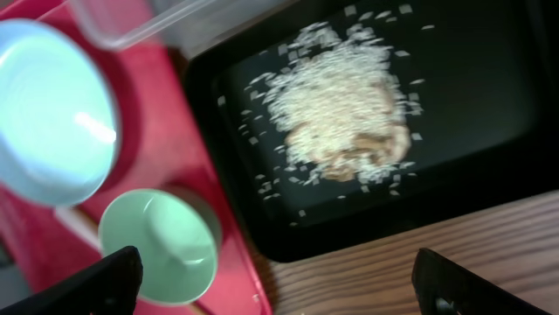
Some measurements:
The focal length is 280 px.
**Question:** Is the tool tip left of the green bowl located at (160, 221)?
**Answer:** No

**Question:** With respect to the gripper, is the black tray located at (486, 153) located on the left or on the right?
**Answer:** right

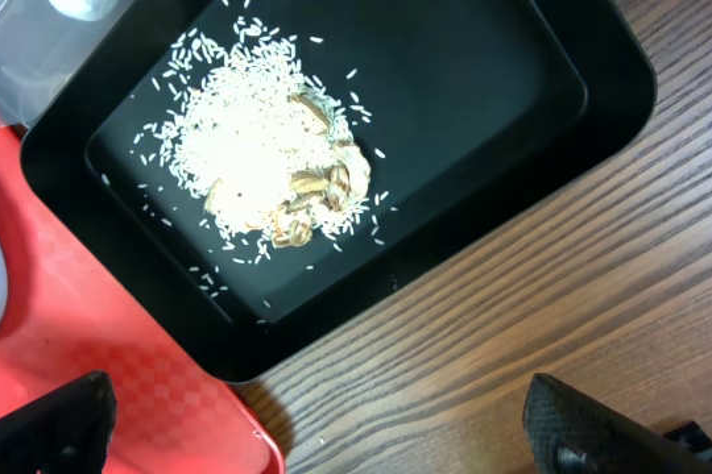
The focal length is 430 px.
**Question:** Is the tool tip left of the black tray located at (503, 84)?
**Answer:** Yes

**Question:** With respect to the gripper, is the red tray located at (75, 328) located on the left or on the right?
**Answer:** left

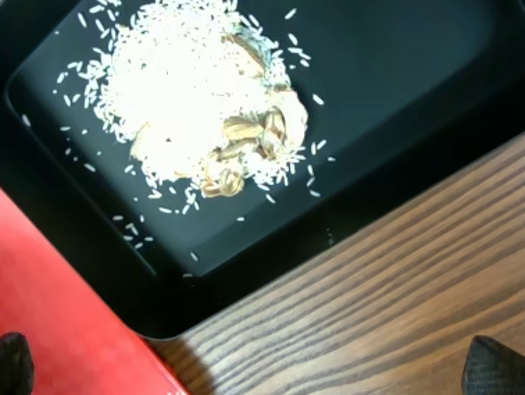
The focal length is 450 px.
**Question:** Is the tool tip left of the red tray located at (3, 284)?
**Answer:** No

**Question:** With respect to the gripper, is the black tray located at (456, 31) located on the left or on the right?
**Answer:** right

